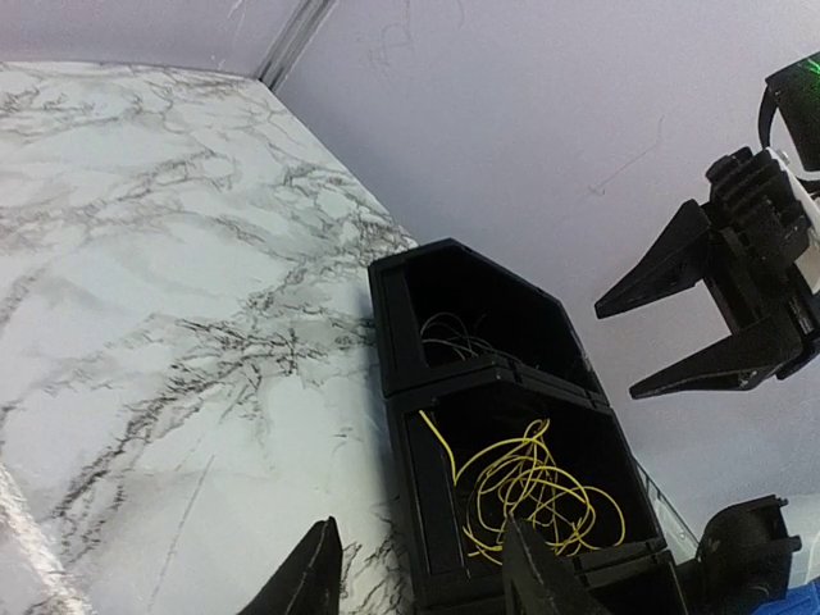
Self-check: in my camera frame, up or down to aim at the bin at column 417, row 570? down
if the hand moves 10 centimetres straight ahead, does it still fall short of the bin at column 417, row 570 No
